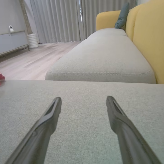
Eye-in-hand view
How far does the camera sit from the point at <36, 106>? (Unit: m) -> 0.261 m
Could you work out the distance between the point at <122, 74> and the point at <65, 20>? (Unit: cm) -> 361.8 cm
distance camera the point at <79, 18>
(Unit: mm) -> 3443 mm
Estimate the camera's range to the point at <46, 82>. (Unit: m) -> 0.404 m
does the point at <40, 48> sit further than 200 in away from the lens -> No
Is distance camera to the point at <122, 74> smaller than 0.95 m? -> Yes
